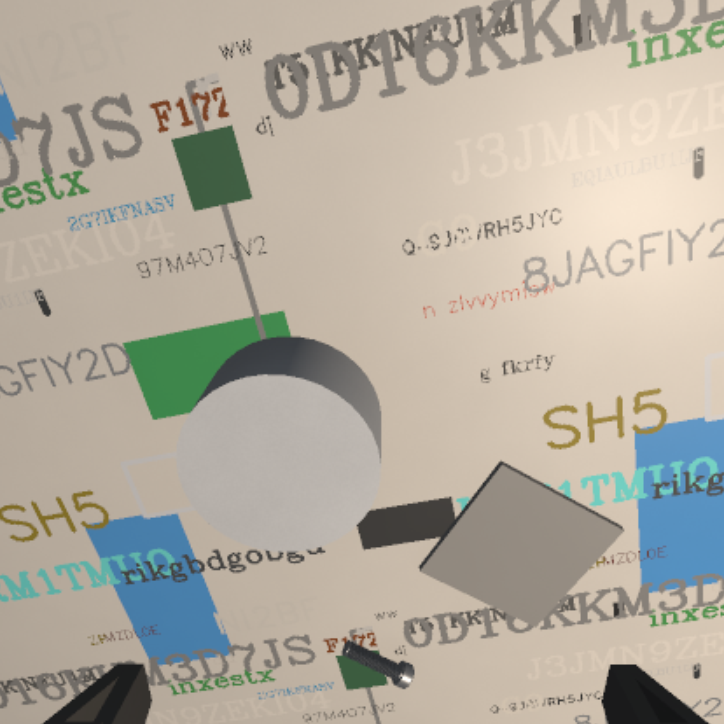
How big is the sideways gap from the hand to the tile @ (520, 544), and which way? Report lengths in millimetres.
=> 49 mm right
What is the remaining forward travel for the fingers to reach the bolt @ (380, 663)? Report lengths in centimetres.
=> around 9.1 cm
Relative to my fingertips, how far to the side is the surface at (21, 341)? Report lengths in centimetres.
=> 10.7 cm left
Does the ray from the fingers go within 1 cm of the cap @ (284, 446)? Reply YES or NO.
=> NO
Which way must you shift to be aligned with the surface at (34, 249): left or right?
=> left
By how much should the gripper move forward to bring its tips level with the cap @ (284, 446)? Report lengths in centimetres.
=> around 6.9 cm
